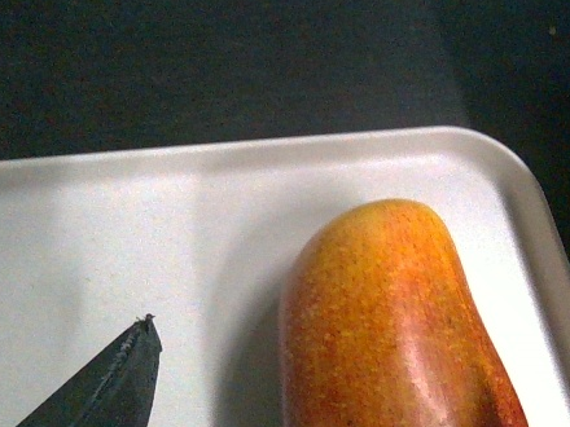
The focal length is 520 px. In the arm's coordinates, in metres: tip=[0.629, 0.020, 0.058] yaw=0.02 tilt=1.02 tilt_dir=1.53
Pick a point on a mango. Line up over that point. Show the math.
Mango: at (402, 369)
Going straight down, the gripper lands at: (358, 361)
Gap right in the picture ≈ 0.009 m
Gap up in the picture ≈ -0.001 m
Picture right, in the arm's axes = (cos(yaw), sin(yaw)) = (cos(0.02), sin(0.02)) = (1.000, 0.020)
Picture up, in the arm's axes = (-sin(yaw), cos(yaw)) = (-0.020, 1.000)
Move = gap right × picture right + gap up × picture up = 0.009 × (1.000, 0.020) + (-0.001) × (-0.020, 1.000) = (0.009, -0.001) m
Goal = tip + move = (0.629, 0.020) + (0.009, -0.001) = (0.638, 0.019) m
Distance to move = √(0.009² + (-0.001)²) = 0.009 m
Lined up before moving (within 0.02 m)? 0.009 < 0.02, so yes
